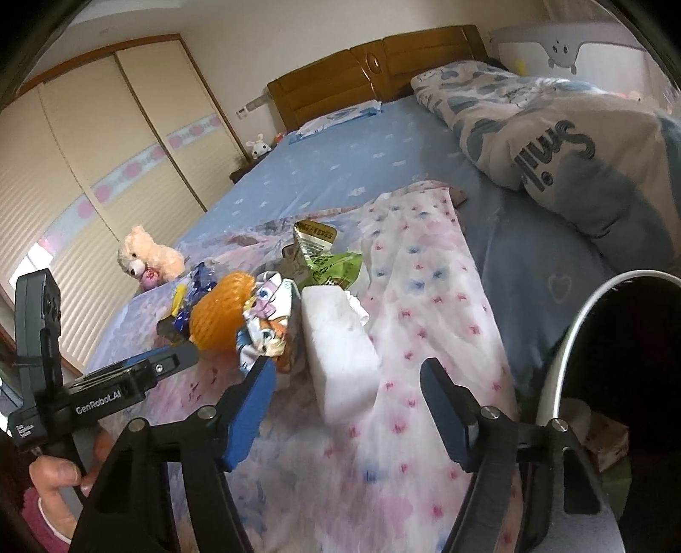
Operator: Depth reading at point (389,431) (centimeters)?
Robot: roughly 13.1 centimetres
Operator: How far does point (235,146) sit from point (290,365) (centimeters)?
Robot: roughly 268.8 centimetres
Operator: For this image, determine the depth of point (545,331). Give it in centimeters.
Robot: roughly 20.4 centimetres
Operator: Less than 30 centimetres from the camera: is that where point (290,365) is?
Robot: yes
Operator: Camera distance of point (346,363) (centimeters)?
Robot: roughly 11.5 centimetres
